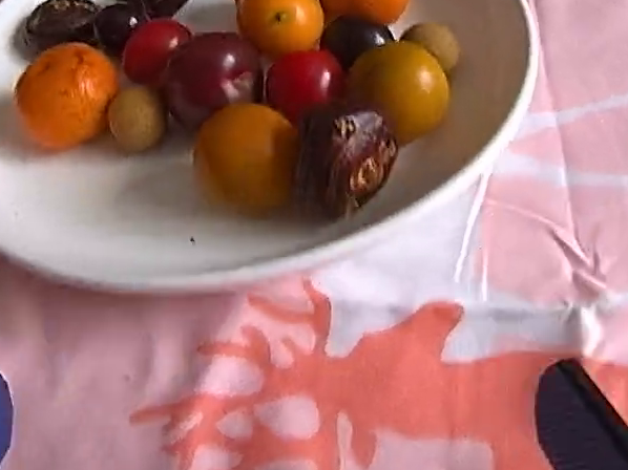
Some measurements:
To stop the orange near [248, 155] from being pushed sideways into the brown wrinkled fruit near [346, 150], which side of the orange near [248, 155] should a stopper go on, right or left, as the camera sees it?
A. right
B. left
A
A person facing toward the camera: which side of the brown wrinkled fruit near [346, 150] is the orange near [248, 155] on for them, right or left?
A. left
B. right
B
